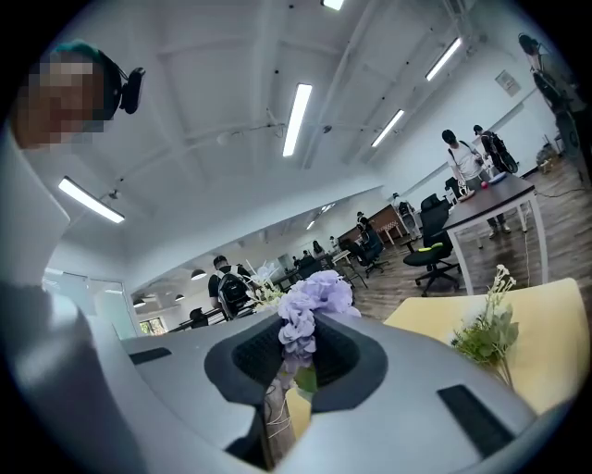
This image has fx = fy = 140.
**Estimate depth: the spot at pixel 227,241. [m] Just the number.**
2.95

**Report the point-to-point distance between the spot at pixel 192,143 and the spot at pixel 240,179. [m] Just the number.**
1.52

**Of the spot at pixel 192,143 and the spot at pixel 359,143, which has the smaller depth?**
spot at pixel 192,143

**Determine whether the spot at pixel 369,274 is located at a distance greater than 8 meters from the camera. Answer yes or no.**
no

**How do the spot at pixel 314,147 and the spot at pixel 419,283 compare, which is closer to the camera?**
spot at pixel 419,283

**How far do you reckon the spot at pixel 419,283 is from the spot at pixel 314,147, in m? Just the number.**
3.93

